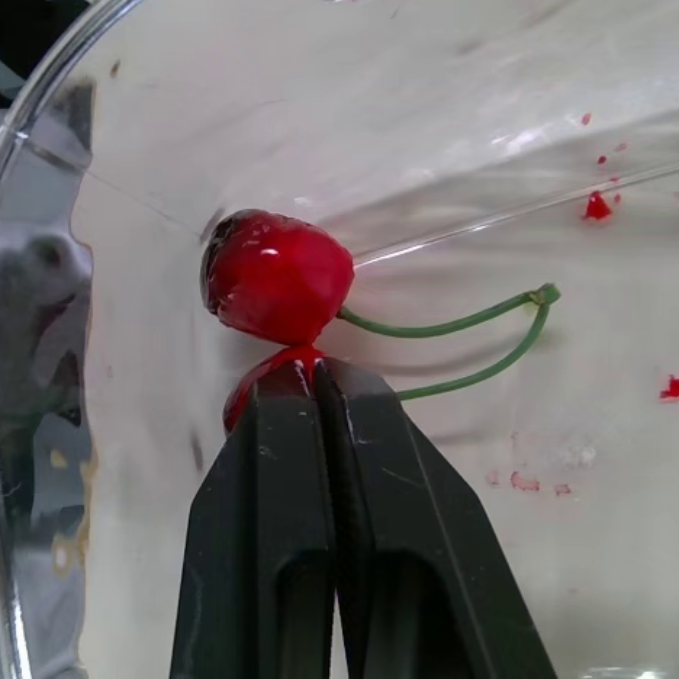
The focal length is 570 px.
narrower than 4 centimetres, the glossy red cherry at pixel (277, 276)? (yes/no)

Yes.

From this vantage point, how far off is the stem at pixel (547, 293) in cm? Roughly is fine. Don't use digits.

Twelve centimetres.

